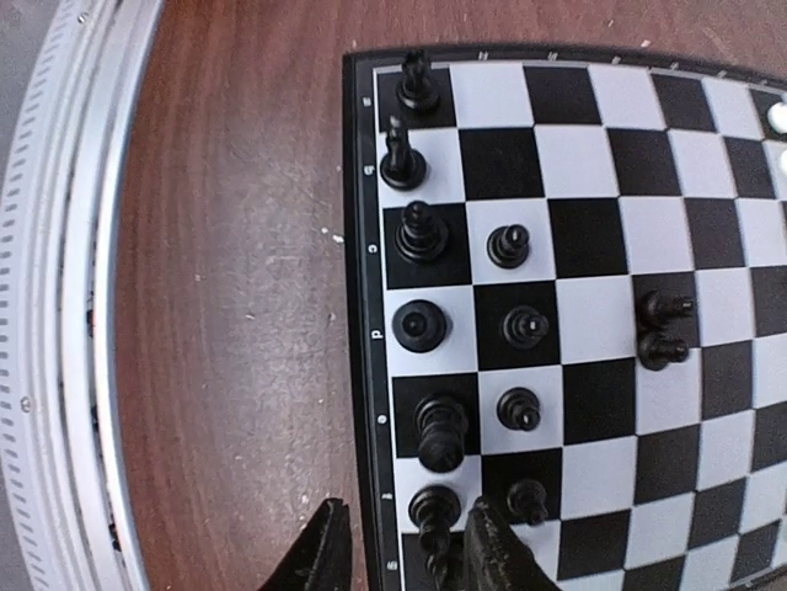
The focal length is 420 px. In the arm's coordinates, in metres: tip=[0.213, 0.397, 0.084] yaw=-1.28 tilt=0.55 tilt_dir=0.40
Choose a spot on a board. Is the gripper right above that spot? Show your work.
Board: pixel (632, 160)
Spot straight below the gripper: (416, 458)
Gap right in the image ≈ 0.093 m
Gap up in the image ≈ 0.113 m
Image right, in the arm's axes = (cos(yaw), sin(yaw)) = (cos(-1.28), sin(-1.28)) = (0.287, -0.958)
Image up, in the arm's axes = (-sin(yaw), cos(yaw)) = (0.958, 0.287)
Move = gap right · image right + gap up · image up = 0.093 · (0.287, -0.958) + 0.113 · (0.958, 0.287) = (0.135, -0.057) m
Goal = tip + move = (0.213, 0.397) + (0.135, -0.057) = (0.348, 0.340) m
Distance to move = √(0.135² + (-0.057)²) = 0.147 m
Lined up (within 0.02 m)? 0.147 ≥ 0.02, so no
